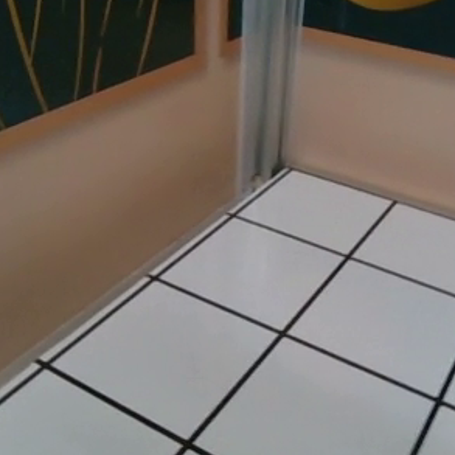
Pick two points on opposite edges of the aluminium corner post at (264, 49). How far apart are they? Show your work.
Actual size ≈ 4.7 cm
Endpoints: (242, 49), (295, 51)
Size in the image = sqrt((295 - 242)^2 + (51 - 49)^2) = 53 px
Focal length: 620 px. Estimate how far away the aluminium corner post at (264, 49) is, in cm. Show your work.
Distance from the camera = focal length * actual size / size in the image = 620 * 4.7 / 53 = 55.0 cm
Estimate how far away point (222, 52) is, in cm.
50.0
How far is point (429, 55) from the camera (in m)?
0.483
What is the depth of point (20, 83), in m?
0.342
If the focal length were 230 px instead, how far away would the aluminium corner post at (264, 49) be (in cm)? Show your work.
Distance from the camera = focal length * actual size / size in the image = 230 * 4.7 / 53 = 20.4 cm
